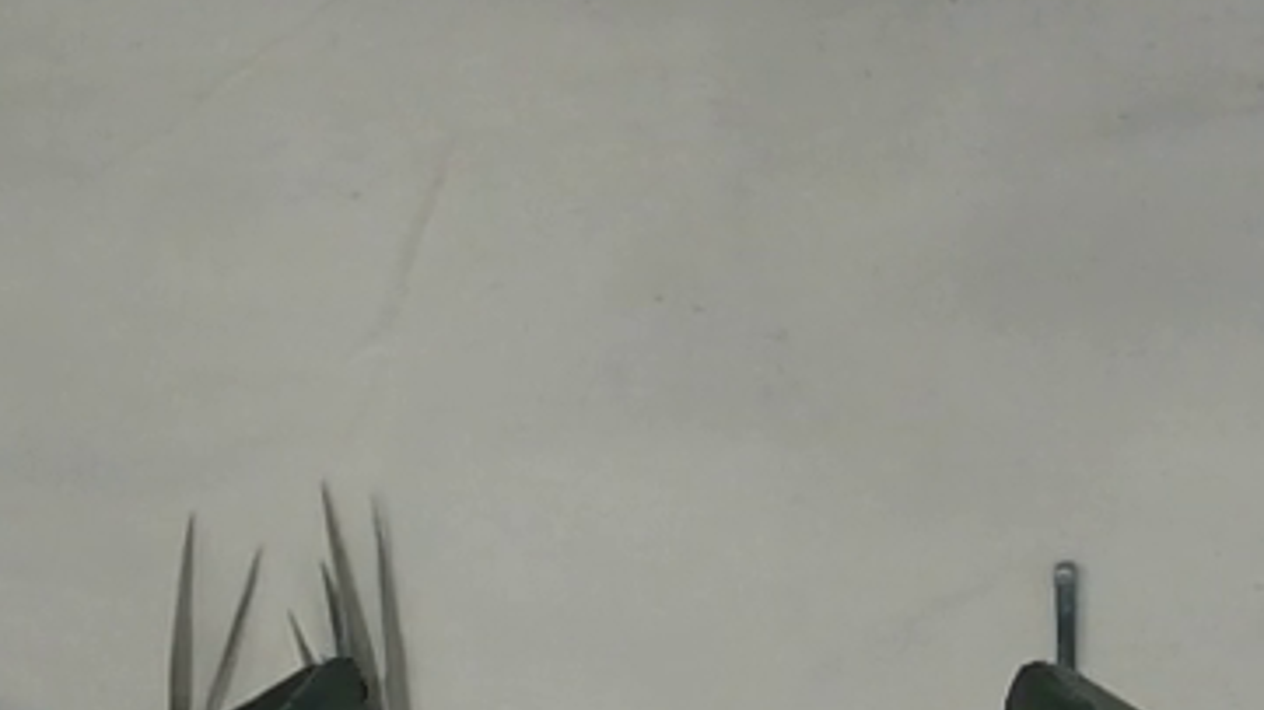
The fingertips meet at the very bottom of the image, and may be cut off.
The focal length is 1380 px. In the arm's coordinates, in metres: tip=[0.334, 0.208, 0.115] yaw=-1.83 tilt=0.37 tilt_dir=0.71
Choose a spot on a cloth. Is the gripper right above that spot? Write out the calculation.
Cloth: at (950, 190)
Where the gripper would land: (879, 272)
Offset right in the image ~ 0.010 m
Offset up in the image ~ 0.016 m
Image right, in the arm's axes = (cos(yaw), sin(yaw)) = (cos(-1.83), sin(-1.83)) = (-0.256, -0.967)
Image up, in the arm's axes = (-sin(yaw), cos(yaw)) = (0.967, -0.256)
Move = offset right * image right + offset up * image up = 0.010 * (-0.256, -0.967) + 0.016 * (0.967, -0.256) = (0.013, -0.014) m
Target = tip + move = (0.334, 0.208) + (0.013, -0.014) = (0.347, 0.194) m
Distance to move = sqrt(0.013**2 + (-0.014)**2) = 0.019 m
Lined up (within 0.02 m)? 0.019 < 0.02, so yes
